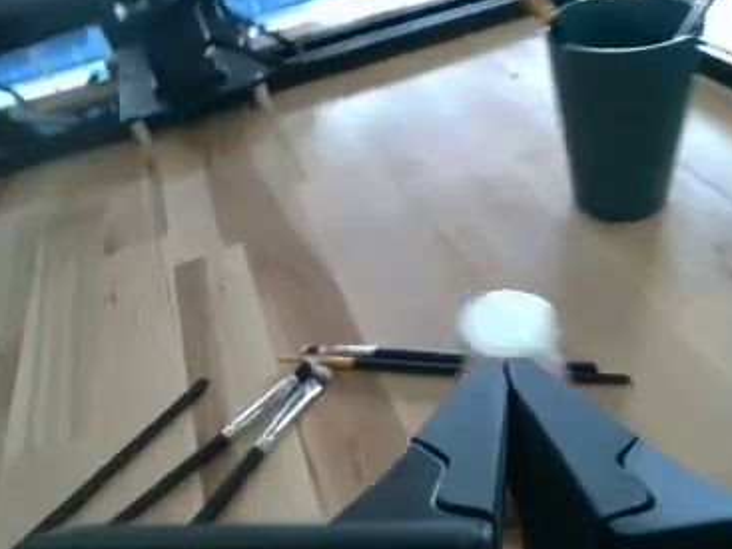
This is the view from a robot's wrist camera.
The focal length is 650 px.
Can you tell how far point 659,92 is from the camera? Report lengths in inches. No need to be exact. 12 in.
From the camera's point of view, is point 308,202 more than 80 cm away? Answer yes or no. No.
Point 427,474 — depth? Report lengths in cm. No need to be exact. 6 cm.
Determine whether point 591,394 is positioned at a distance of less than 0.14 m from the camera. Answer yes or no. No.
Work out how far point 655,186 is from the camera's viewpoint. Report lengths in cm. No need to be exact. 34 cm.
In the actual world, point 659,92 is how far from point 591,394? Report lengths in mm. 148 mm.
